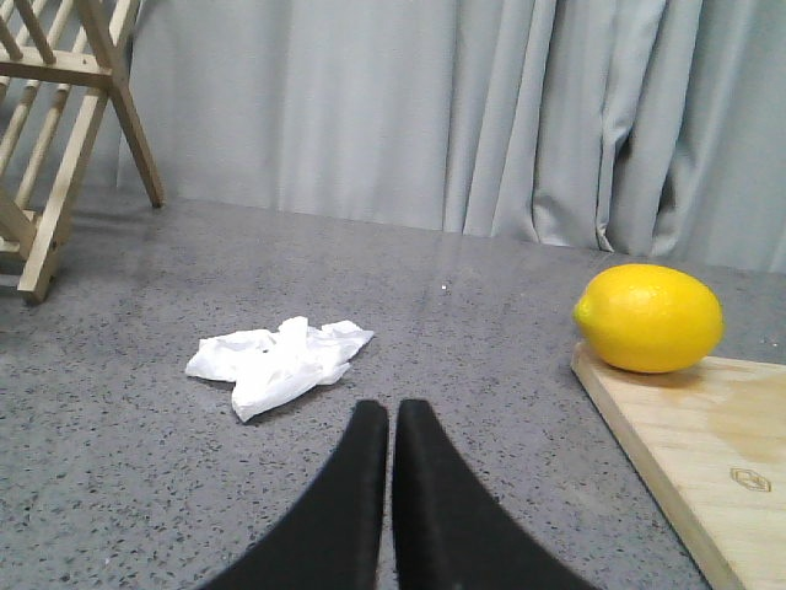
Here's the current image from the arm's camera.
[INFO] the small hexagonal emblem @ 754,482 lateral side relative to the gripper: Right
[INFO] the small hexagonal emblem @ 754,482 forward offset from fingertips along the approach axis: 12.3 centimeters
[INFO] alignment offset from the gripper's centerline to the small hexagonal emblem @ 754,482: Right: 16.4 centimeters / down: 11.3 centimeters
